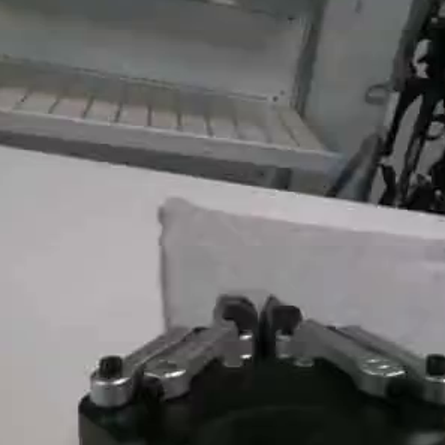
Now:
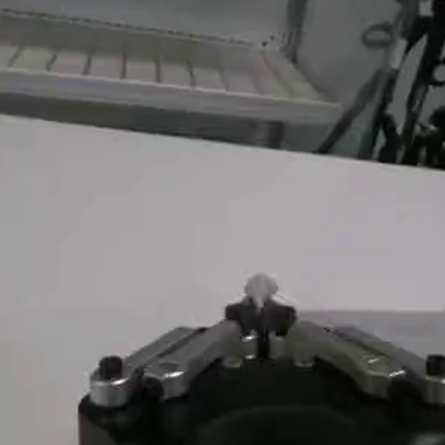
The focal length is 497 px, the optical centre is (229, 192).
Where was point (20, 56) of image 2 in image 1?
[59, 104]
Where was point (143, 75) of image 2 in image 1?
[165, 124]
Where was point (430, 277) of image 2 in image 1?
[397, 291]
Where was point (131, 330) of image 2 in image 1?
[161, 312]
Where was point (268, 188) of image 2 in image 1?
[270, 219]
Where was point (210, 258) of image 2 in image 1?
[221, 267]
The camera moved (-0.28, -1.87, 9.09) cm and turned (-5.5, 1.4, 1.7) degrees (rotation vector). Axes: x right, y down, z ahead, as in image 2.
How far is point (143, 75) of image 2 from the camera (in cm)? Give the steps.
In image 1: (165, 124)
Lens distortion: small
Without the rotation = (165, 124) rotated by (5.5, -1.4, -1.7) degrees = (149, 76)
Shift in x = 149 - 143 = 6 px, too small to triangulate
Depth by eye ≈ 83.2 cm
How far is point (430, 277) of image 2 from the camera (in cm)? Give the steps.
In image 1: (397, 291)
Lens distortion: small
Without the rotation = (397, 291) rotated by (5.5, -1.4, -1.7) degrees = (383, 237)
Shift in x = 383 - 430 = -47 px
Pixels from centre = 383 - 229 = 154 px
Depth = (focal length × move right - pixels from centre × move ahead) / shift = (497 × (-0.28) - 154 × 9.09) / (-47) = (-139.16 - 1399.86) / (-47) = -1539.02 / (-47) = 32.7 cm
